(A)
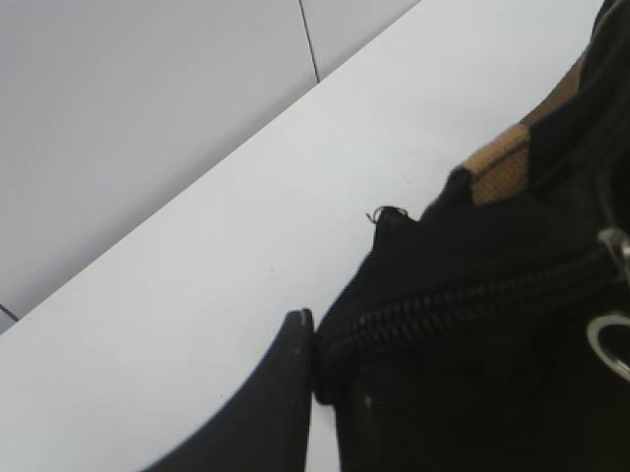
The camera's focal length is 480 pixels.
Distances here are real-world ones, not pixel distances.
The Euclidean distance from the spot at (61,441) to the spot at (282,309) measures 0.164 m.
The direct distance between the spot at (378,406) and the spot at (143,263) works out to 0.378 m.
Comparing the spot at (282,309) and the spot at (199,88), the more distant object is the spot at (199,88).
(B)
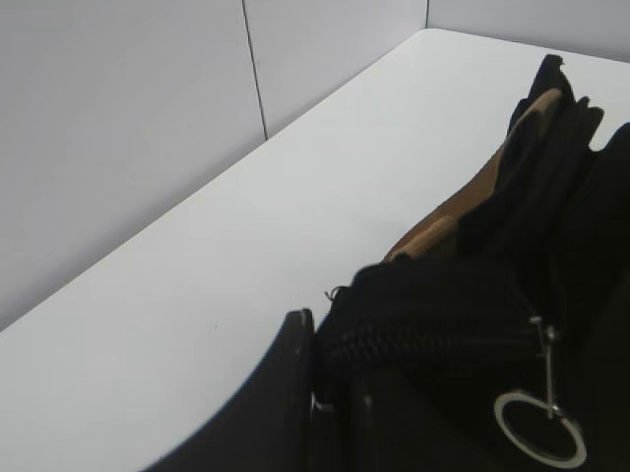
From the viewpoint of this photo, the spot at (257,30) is 0.549 m away.
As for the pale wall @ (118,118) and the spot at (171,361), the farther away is the pale wall @ (118,118).
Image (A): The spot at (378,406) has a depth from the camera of 0.077 m.
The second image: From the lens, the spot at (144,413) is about 0.341 m away.
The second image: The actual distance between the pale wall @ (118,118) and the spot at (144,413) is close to 0.261 m.
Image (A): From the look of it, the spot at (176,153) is 0.485 m from the camera.
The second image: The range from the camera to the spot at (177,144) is 0.515 m.
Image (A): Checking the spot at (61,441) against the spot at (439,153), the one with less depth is the spot at (61,441).
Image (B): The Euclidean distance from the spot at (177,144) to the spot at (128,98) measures 0.076 m.
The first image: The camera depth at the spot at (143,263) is 0.421 m.
